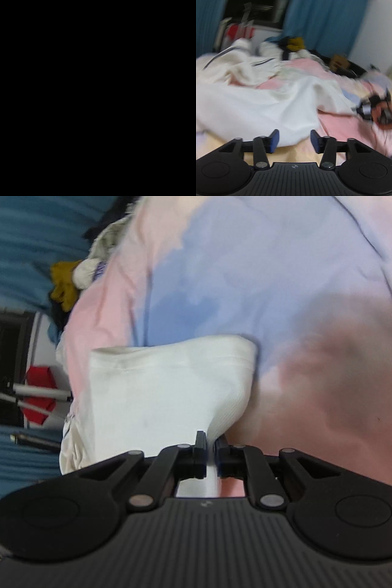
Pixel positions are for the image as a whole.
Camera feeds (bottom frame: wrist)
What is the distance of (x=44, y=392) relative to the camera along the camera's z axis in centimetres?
117.7

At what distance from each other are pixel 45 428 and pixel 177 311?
1.86 metres

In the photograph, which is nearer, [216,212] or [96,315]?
[216,212]

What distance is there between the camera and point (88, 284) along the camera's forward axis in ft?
2.76

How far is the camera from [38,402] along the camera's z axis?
1.26m

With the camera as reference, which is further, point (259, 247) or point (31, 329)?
point (31, 329)

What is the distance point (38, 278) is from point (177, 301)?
4.504 ft

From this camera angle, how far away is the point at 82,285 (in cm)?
85.4

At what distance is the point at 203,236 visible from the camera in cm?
22.0

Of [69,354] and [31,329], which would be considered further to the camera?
[31,329]

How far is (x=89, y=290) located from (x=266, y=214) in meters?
0.41

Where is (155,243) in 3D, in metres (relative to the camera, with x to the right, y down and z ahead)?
(-0.067, -0.230, 0.291)

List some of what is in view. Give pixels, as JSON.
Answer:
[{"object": "white garment", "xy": [167, 389]}]

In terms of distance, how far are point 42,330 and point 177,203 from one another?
1.43m

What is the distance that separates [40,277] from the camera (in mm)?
1010

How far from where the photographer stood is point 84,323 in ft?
1.28

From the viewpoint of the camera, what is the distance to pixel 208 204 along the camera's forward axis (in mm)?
220

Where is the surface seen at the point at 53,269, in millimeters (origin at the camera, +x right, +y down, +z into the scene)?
(-823, -677, 947)
